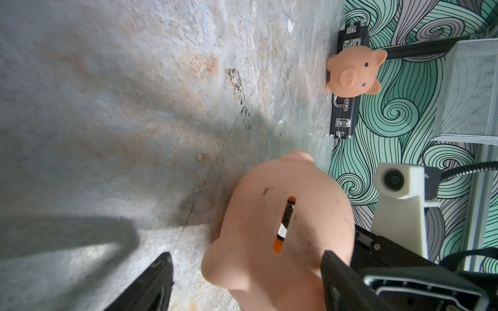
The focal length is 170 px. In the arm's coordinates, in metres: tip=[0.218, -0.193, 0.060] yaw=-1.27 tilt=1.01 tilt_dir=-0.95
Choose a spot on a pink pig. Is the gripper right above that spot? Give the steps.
Pink pig: pixel (353, 66)
Spot straight below the gripper: (233, 251)
Error right in the image ≈ 0.395 m
Error up in the image ≈ 0.176 m
Image right, in the arm's axes = (cos(yaw), sin(yaw)) = (cos(-1.27), sin(-1.27)) = (0.296, -0.955)
Image up, in the arm's axes = (-sin(yaw), cos(yaw)) = (0.955, 0.296)
Move = error right × image right + error up × image up = 0.395 × (0.296, -0.955) + 0.176 × (0.955, 0.296) = (0.285, -0.325) m
New position = tip + move = (0.218, -0.193) + (0.285, -0.325) = (0.503, -0.518) m
Distance to move = √(0.285² + (-0.325)²) = 0.432 m
Lined up (within 0.02 m)? 0.432 ≥ 0.02, so no
